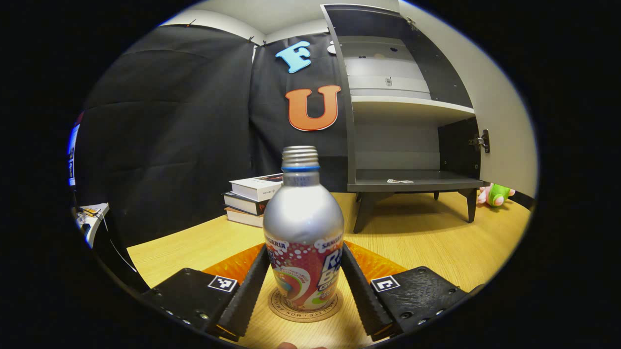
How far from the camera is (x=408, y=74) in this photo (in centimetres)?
42.9

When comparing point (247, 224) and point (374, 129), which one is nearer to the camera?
point (247, 224)

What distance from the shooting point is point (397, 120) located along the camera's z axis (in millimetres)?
403

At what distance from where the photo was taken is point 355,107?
30.6cm

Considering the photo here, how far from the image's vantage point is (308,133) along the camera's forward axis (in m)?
0.743

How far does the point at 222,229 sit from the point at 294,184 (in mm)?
373

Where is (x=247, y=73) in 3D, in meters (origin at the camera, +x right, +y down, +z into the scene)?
(-0.399, -0.733, 0.756)

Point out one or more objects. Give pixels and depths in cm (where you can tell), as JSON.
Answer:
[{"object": "silver bottle", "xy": [303, 232], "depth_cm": 9.3}, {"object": "wooden worktop", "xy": [429, 247], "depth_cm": 21.7}, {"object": "round coaster", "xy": [304, 316]}]

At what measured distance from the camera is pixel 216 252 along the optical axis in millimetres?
248

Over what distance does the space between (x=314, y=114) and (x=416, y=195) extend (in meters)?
0.636

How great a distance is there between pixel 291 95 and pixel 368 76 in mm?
439

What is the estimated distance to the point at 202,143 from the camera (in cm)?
63.4

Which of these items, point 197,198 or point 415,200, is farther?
point 197,198

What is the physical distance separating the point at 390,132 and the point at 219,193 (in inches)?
32.65

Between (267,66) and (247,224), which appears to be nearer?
(247,224)

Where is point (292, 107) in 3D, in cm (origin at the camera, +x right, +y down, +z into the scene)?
(-9.6, -40.0, 76.3)

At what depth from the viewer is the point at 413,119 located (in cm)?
36.4

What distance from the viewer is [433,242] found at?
22.9cm
